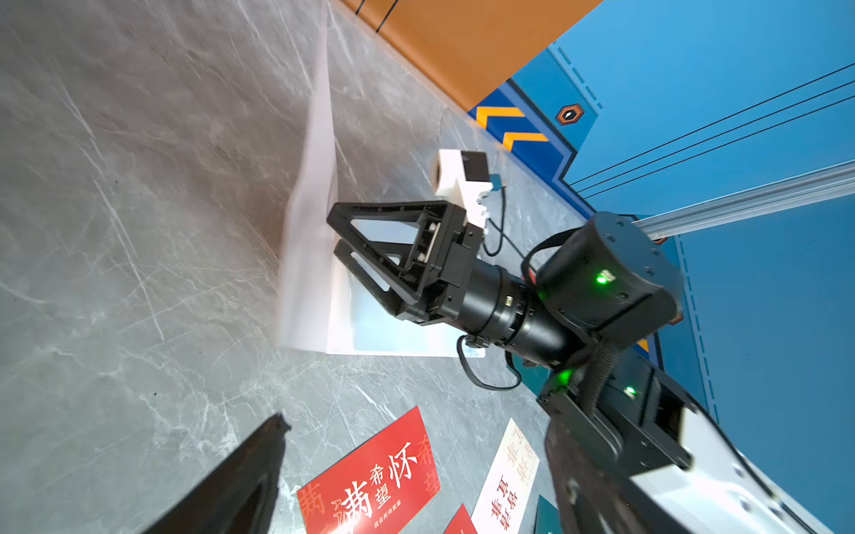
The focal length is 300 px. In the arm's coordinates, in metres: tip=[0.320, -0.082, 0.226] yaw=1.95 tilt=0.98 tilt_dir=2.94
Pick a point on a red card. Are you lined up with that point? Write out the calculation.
Red card: pixel (372, 492)
Going straight down, the gripper lands at: (260, 388)
Error right in the picture ≈ 0.112 m
Error up in the picture ≈ -0.094 m
Picture right, in the arm's axes = (cos(yaw), sin(yaw)) = (cos(1.95), sin(1.95)) = (-0.370, 0.929)
Picture up, in the arm's axes = (-sin(yaw), cos(yaw)) = (-0.929, -0.370)
Move = error right × picture right + error up × picture up = 0.112 × (-0.370, 0.929) + (-0.094) × (-0.929, -0.370) = (0.046, 0.139) m
Target = tip + move = (0.320, -0.082) + (0.046, 0.139) = (0.366, 0.057) m
Length of the move = √(0.046² + 0.139²) = 0.146 m
Lined up (within 0.02 m)? 0.146 ≥ 0.02, so no
